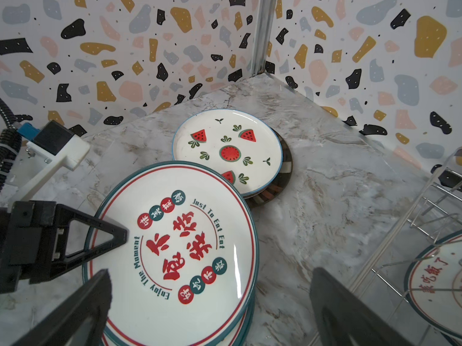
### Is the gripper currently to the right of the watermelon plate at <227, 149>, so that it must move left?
No.

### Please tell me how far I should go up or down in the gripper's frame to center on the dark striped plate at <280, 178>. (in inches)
3.7 inches down.

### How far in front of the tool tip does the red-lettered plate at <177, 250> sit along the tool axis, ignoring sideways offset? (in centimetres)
11.2 centimetres.

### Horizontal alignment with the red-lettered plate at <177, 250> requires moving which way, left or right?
Left.

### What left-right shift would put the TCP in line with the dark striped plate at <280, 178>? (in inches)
4.7 inches to the right.

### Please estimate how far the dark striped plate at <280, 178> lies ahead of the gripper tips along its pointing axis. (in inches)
9.8 inches.

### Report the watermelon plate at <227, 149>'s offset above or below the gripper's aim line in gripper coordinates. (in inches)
2.5 inches down.

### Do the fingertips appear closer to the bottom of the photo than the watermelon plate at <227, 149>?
Yes.

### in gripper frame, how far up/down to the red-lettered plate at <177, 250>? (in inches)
4.2 inches down.

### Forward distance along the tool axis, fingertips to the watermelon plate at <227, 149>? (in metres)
0.299 metres.

